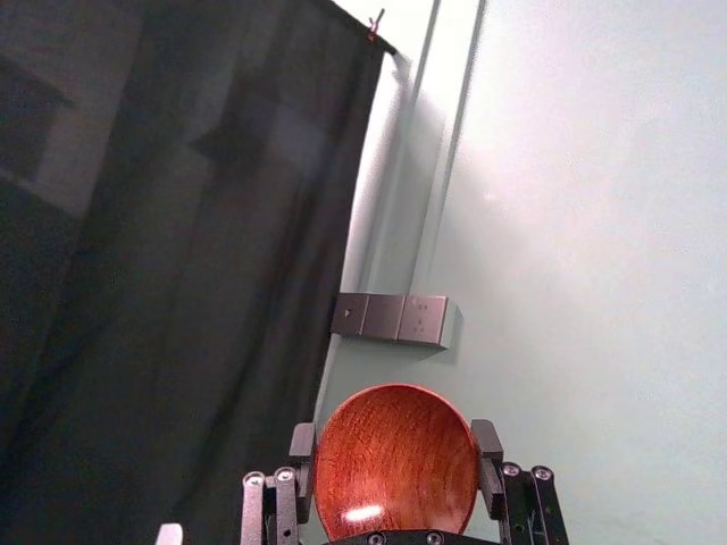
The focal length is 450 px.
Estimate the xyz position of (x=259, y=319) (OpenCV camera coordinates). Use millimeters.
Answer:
(-208, 93, 902)

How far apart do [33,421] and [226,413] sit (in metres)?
0.303

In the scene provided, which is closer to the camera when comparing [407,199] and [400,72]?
[407,199]

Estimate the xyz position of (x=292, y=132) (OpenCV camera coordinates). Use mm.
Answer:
(-150, -302, 954)

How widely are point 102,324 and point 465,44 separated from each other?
36.30 inches

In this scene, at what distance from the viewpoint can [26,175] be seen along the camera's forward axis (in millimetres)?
665

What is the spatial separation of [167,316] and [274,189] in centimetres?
32.9

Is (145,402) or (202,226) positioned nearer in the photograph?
(145,402)

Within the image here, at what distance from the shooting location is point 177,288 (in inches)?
32.08

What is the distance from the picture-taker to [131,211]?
76.4 centimetres

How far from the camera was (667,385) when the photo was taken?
57.9 centimetres

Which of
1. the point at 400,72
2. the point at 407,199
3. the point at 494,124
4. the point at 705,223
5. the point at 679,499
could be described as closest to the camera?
the point at 679,499

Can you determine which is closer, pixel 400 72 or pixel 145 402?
pixel 145 402

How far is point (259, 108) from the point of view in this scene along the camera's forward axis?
0.907 meters

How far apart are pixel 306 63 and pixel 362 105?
0.544 feet

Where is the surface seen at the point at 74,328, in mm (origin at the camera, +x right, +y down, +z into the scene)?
(-465, 89, 716)

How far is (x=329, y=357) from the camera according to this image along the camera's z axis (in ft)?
3.129

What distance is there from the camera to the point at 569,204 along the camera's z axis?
738 millimetres

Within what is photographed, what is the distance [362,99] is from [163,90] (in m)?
0.459

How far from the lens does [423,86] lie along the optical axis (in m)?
1.043

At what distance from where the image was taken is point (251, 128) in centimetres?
89.9

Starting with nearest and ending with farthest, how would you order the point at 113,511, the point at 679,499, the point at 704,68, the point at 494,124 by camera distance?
the point at 679,499 → the point at 704,68 → the point at 113,511 → the point at 494,124

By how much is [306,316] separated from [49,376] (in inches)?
17.81
